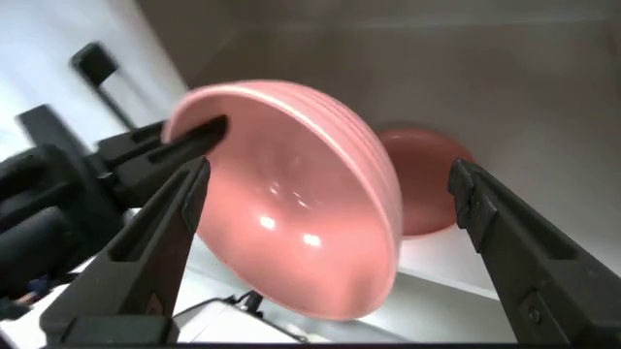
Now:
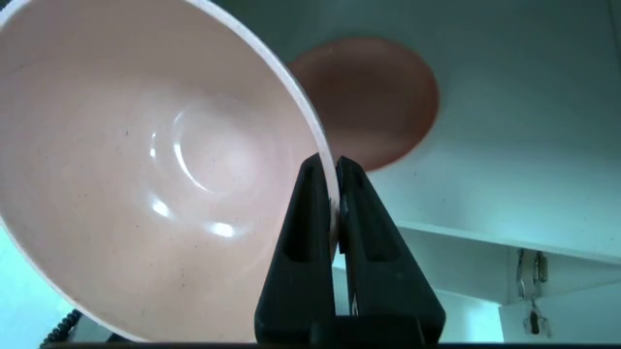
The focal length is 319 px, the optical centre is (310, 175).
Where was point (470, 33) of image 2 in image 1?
[509, 132]
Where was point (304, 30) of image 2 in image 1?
[373, 117]
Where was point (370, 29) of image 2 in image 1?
[426, 121]
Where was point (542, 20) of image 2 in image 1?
[571, 129]
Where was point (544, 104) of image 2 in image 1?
[573, 195]
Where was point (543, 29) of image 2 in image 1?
[572, 136]
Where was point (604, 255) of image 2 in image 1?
out of view
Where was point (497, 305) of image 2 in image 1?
out of view
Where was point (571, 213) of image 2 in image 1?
hidden
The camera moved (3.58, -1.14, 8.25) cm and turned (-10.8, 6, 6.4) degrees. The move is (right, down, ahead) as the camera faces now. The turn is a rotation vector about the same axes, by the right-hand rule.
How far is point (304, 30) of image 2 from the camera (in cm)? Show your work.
In image 1: (373, 117)
Lens distortion: small
With the camera's turn undone = (373, 117) rotated by (10.8, -6, -6.4) degrees = (331, 48)
Shift in x = 331 - 304 = 27 px
Pixels from centre = 331 - 310 = 21 px
Depth = (focal length × move right - pixels from centre × move ahead) / shift = (319 × 3.58 - 21 × 8.25) / 27 = (1142.02 - 173.25) / 27 = 968.77 / 27 = 35.9 cm
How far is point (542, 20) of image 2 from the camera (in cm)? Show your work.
In image 1: (571, 129)
Lens distortion: small
With the camera's turn undone = (571, 129) rotated by (10.8, -6, -6.4) degrees = (522, 44)
Shift in y = 44 - 20 = 24 px
Pixels from centre = 44 - 175 = -131 px
Depth = (focal length × move down - pixels from centre × move ahead) / shift = (319 × (-1.14) - (-131) × 8.25) / 24 = (-363.66 - (-1080.75)) / 24 = 717.09 / 24 = 29.9 cm
